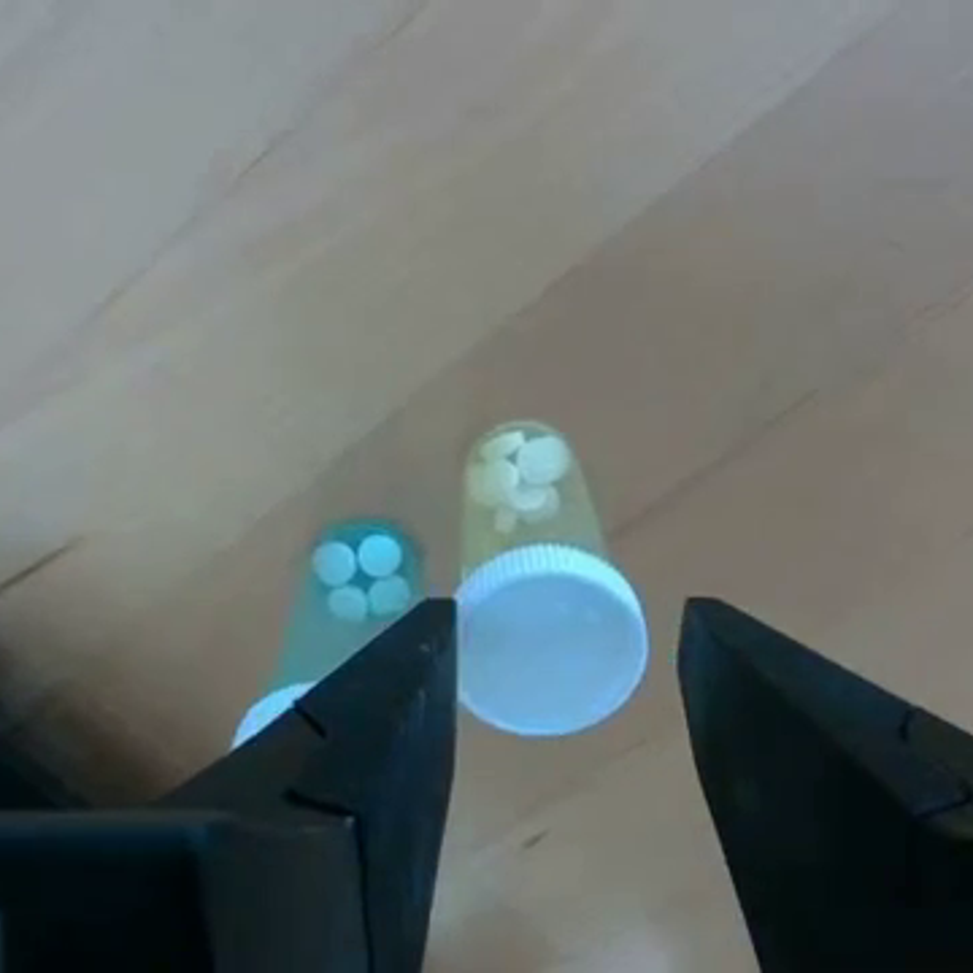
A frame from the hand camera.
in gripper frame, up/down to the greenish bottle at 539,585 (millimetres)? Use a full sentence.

The gripper's vertical error to the greenish bottle at 539,585, expressed in its own frame, is 9 millimeters up.

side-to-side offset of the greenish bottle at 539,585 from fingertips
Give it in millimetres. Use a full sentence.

Compared with the fingertips, the greenish bottle at 539,585 sits off to the side by 3 millimeters to the left.

